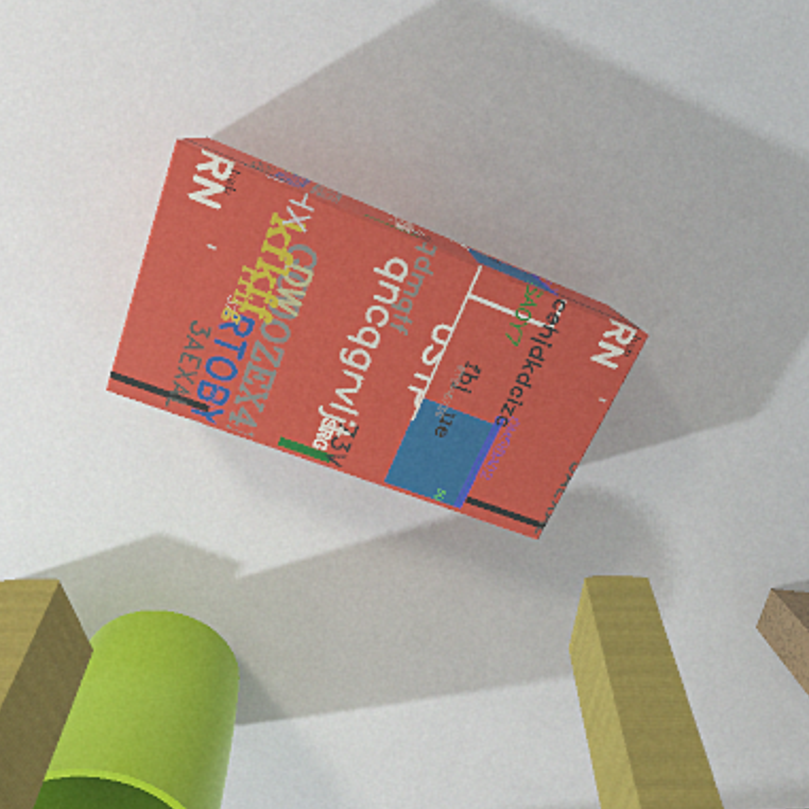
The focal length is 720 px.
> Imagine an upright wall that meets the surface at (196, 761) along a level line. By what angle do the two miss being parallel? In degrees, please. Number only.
1
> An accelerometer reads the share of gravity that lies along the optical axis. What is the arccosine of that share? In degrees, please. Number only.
21
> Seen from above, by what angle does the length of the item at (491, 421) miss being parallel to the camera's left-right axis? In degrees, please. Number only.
22
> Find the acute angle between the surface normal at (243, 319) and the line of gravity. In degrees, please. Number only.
0
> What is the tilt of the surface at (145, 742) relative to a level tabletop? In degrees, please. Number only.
89
